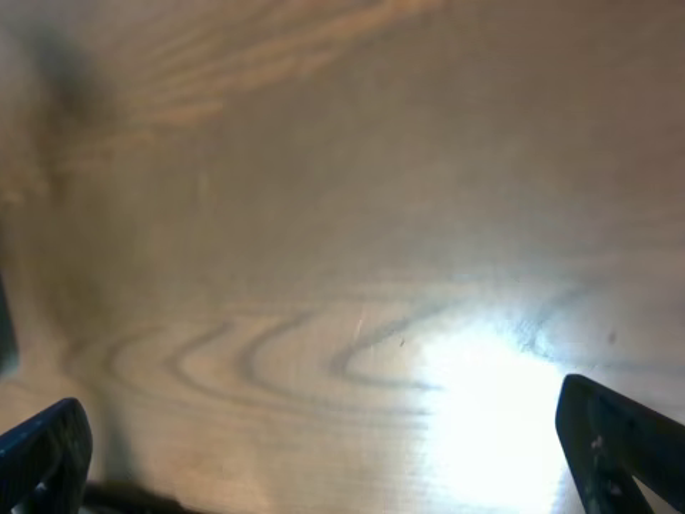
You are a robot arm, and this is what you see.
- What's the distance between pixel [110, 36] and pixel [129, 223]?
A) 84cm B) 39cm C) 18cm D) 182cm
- C
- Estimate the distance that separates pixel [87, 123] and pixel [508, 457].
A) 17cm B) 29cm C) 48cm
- C
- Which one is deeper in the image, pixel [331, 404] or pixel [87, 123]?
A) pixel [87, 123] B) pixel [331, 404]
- A
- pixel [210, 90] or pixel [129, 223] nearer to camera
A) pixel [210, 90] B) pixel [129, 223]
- A
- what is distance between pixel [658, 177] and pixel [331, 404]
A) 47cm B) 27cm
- B
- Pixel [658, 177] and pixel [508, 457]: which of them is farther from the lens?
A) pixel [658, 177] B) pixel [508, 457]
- B
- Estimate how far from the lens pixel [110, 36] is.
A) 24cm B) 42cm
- B
